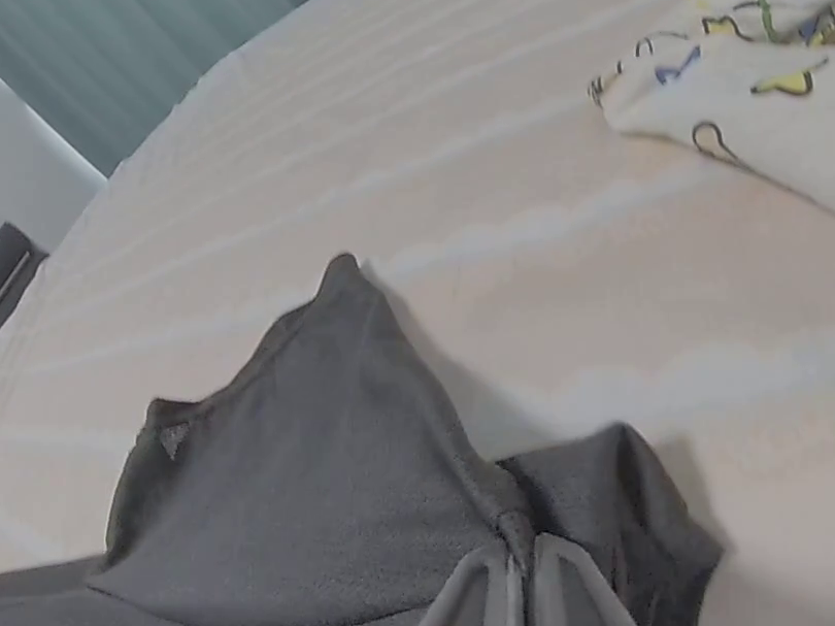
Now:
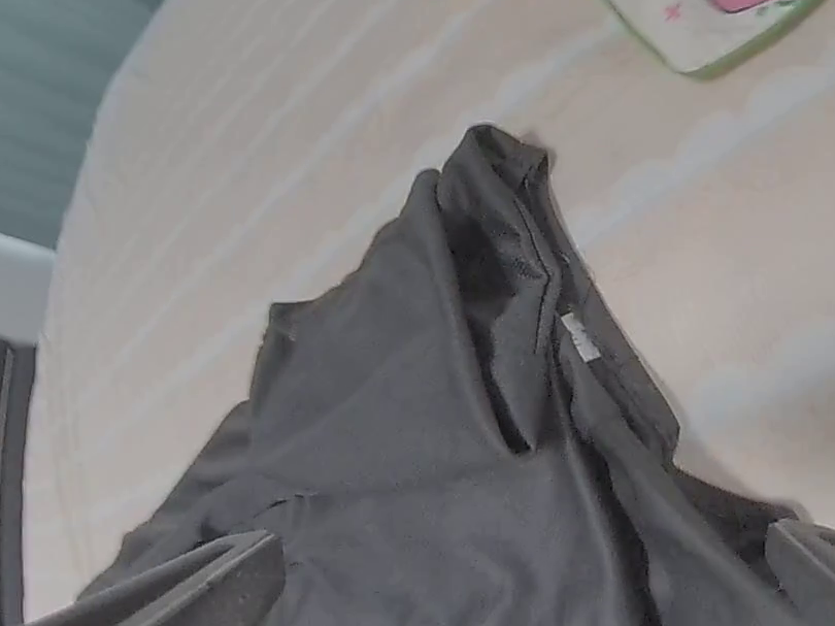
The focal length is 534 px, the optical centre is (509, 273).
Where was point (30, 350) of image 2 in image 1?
[36, 267]
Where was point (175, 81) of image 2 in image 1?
[269, 88]
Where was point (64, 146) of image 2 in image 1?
[161, 95]
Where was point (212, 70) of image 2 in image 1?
[304, 96]
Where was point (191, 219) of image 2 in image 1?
[198, 258]
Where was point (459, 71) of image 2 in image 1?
[604, 281]
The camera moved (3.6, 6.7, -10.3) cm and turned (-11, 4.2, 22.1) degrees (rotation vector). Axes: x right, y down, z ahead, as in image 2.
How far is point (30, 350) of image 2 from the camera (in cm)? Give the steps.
In image 1: (36, 267)
Lens distortion: too large to triangulate
Depth by eye ≈ 178.3 cm
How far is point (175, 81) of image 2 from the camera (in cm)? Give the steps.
In image 1: (269, 88)
Lens distortion: too large to triangulate
Depth by eye ≈ 66.9 cm
